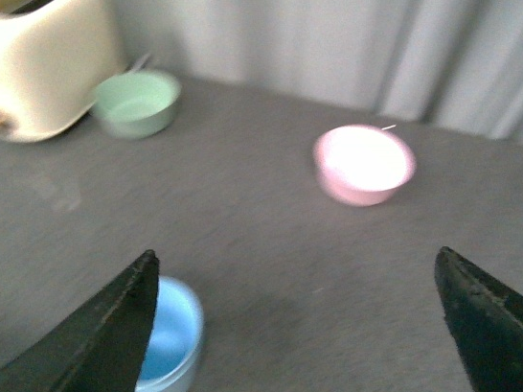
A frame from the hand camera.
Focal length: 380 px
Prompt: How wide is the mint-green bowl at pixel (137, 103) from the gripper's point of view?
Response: The width across the mint-green bowl at pixel (137, 103) works out to 121 millimeters.

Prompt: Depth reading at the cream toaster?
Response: The camera sees the cream toaster at a depth of 465 millimeters.

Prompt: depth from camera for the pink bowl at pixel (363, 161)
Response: The photo places the pink bowl at pixel (363, 161) at a depth of 533 millimeters.

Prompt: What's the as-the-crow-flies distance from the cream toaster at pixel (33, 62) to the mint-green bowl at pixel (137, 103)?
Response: The estimated distance from the mint-green bowl at pixel (137, 103) to the cream toaster at pixel (33, 62) is 157 millimeters.

